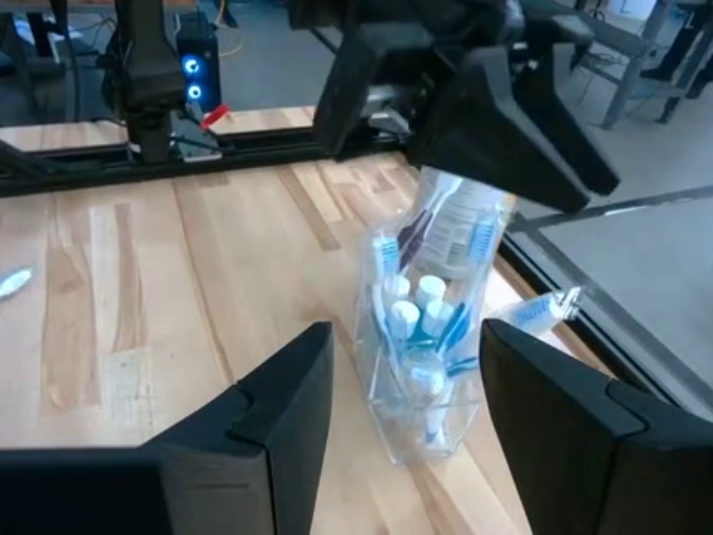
Q: In this picture, how far from the camera is the surface at (501,185)?
Options: 0.321 metres | 0.215 metres | 0.714 metres | 0.479 metres
A: 0.215 metres
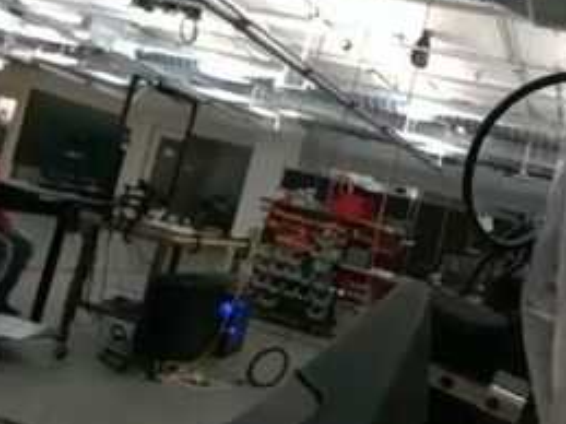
Q: In this picture, how far from the camera is the surface at (510,418)?
Options: 0.455 metres | 0.258 metres
A: 0.258 metres
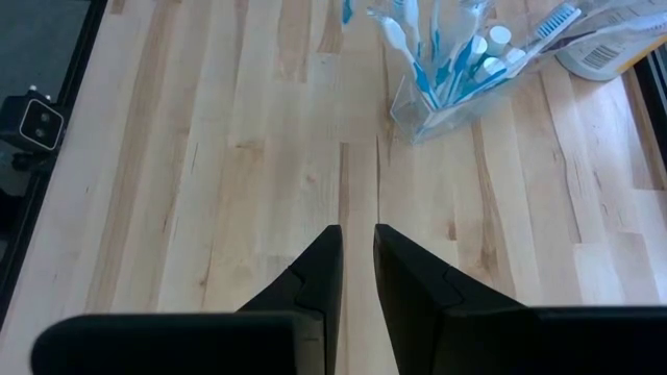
Q: In this picture, how far from the camera is the surface at (187,38)?
Options: 0.099 metres | 0.208 metres | 0.437 metres
A: 0.437 metres
